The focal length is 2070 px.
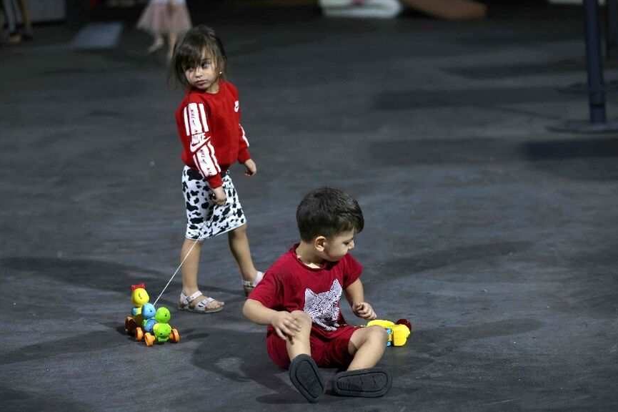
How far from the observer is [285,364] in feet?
30.0

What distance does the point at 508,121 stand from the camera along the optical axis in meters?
21.1

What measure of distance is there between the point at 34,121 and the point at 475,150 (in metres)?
6.77

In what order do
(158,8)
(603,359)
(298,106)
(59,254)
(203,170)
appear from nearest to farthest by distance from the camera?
(603,359) → (203,170) → (59,254) → (298,106) → (158,8)

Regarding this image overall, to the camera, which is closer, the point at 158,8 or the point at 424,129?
the point at 424,129

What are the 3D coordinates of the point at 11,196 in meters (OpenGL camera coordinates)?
(-2.42, 0.08, -16.84)

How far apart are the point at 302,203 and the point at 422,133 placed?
1155 cm

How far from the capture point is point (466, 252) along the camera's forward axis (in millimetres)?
12750

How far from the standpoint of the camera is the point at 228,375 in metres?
9.17

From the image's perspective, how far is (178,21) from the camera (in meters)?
31.3

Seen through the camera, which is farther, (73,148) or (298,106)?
(298,106)

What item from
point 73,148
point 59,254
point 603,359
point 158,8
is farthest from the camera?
point 158,8

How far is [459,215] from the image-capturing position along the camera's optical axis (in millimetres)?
14430

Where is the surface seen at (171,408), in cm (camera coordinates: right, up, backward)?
(-56, -83, -845)

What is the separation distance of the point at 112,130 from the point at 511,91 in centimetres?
520

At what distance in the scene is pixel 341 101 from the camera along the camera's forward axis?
2448 cm

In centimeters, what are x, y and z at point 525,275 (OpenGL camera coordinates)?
(123, -39, -1174)

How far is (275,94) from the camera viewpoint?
85.5 feet

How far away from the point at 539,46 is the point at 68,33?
526 inches

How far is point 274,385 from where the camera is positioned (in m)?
8.91

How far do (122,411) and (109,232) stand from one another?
19.9 feet

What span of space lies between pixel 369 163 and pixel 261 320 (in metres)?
9.46
